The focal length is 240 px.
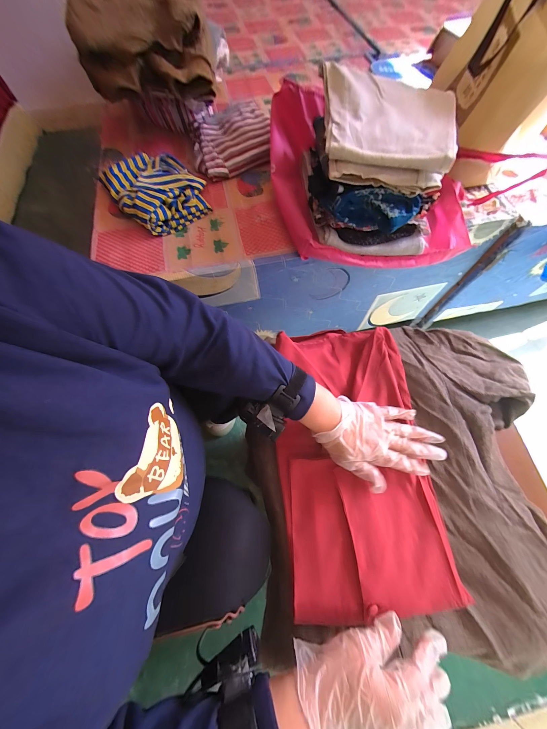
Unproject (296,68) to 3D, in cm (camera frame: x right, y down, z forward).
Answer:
(7.6, -99.7, 81.7)

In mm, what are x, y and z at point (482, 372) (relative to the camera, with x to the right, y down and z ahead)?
(396, 14, 460)

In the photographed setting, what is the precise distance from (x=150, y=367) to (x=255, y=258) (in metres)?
0.374

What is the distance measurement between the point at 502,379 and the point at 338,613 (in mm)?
464

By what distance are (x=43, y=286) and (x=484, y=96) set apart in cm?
81.8

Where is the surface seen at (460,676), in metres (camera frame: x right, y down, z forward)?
(0.476, 0.794, 0.620)

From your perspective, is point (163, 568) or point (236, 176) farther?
point (236, 176)

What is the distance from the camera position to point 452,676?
617mm

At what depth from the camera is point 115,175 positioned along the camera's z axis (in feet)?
1.837

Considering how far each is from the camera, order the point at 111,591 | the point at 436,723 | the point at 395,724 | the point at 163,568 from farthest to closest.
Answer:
the point at 436,723, the point at 395,724, the point at 163,568, the point at 111,591

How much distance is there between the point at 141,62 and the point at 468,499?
105.6cm

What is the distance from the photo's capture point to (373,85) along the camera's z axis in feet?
1.464

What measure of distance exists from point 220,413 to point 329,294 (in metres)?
0.425

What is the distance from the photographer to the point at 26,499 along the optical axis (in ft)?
0.514

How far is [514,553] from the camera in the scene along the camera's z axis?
0.366 meters

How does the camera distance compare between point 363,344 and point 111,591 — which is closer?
point 111,591

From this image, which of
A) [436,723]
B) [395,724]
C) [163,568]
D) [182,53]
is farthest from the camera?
[182,53]

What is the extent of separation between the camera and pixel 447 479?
1.347 ft

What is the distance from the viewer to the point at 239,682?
276 mm

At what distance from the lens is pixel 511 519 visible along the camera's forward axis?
38.0 cm

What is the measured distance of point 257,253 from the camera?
0.532m

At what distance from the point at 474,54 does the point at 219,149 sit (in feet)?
1.872

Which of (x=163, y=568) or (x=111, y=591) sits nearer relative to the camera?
(x=111, y=591)
